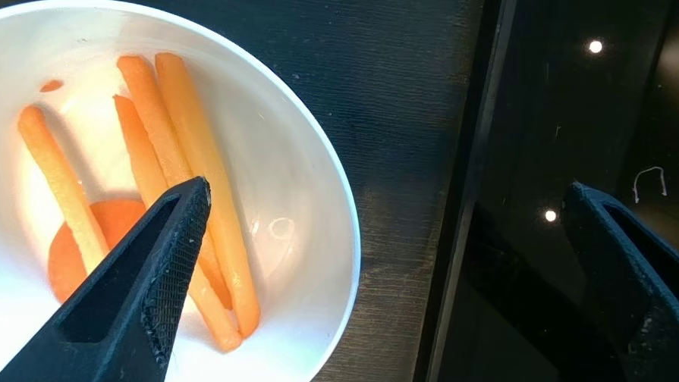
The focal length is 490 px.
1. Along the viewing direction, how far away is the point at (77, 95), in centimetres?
15.2 centimetres
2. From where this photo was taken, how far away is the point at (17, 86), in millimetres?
139 millimetres
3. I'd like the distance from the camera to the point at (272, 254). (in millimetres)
169 millimetres
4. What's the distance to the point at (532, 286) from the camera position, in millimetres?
180 millimetres
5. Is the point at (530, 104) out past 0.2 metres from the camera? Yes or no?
no
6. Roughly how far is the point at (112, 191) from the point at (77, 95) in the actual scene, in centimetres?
3.2 centimetres
